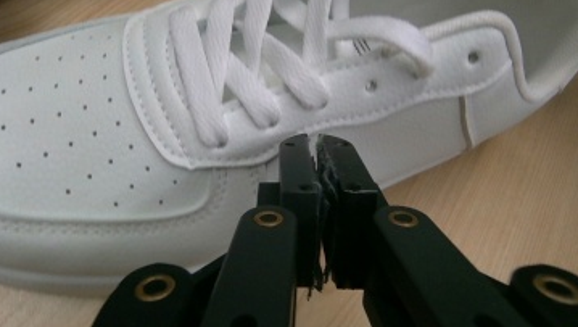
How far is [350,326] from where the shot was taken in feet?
0.538

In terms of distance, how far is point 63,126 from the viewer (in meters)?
0.120

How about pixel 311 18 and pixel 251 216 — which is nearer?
pixel 251 216

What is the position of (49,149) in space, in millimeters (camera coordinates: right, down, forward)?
(-83, -5, 117)

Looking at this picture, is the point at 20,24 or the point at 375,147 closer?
the point at 375,147

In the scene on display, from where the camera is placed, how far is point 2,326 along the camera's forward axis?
12.4cm

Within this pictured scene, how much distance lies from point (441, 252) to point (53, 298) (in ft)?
0.462

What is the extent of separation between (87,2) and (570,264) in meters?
0.320

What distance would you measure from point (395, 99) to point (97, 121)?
10.3 cm

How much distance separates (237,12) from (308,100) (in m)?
0.042

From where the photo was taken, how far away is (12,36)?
0.531 ft

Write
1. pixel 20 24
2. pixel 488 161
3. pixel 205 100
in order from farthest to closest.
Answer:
pixel 488 161 → pixel 20 24 → pixel 205 100

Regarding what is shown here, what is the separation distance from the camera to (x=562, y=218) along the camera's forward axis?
23.1cm

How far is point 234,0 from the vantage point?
0.118 meters

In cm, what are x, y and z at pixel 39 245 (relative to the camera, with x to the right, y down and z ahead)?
(-7.6, 2.5, 10.4)

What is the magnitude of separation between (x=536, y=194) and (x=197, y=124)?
22.9 centimetres

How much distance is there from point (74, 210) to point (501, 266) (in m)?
0.216

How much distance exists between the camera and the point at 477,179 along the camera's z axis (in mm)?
220

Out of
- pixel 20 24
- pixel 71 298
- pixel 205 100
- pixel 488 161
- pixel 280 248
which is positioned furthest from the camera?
pixel 488 161

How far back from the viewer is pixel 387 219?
73 millimetres

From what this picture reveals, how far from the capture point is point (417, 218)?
0.246ft

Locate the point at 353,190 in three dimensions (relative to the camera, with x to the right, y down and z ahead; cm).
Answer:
(1.4, 0.6, 7.8)

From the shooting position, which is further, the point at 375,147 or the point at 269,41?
the point at 375,147
